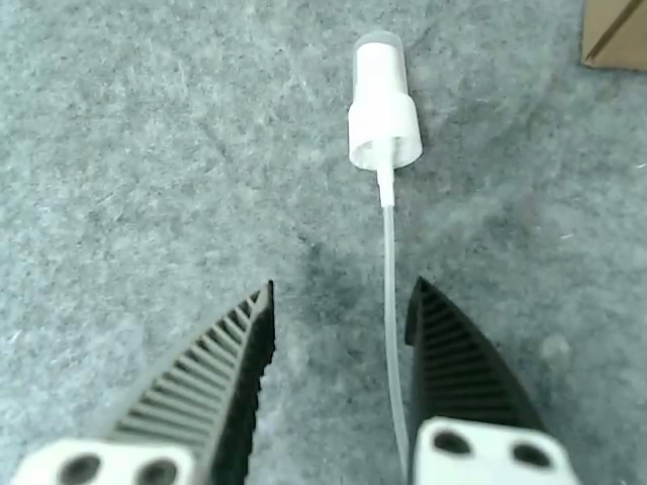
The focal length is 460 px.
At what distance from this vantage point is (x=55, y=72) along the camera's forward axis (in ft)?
0.567

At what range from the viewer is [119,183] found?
0.531 feet

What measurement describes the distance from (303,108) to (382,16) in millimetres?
44

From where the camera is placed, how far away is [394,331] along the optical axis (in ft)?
0.441

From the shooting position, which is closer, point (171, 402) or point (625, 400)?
point (171, 402)

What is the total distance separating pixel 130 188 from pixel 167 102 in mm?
34

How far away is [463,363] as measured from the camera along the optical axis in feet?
0.317

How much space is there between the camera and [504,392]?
87 mm

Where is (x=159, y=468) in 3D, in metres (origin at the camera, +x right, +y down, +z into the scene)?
(-0.025, 0.034, 0.070)

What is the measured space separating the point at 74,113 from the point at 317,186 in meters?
0.096

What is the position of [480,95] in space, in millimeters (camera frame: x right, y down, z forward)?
(53, -51, 153)

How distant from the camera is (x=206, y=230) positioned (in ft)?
0.508

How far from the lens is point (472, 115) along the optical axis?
15.2 cm

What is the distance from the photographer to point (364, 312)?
0.473ft

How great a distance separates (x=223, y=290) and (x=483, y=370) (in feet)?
0.287

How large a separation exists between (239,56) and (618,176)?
0.133 meters

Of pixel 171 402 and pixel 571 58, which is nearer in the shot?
pixel 171 402

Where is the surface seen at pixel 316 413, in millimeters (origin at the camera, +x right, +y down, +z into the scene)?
(-2, 51, 141)

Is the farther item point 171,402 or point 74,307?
point 74,307

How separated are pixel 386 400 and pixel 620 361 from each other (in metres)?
0.069

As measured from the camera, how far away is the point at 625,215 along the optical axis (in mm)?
141
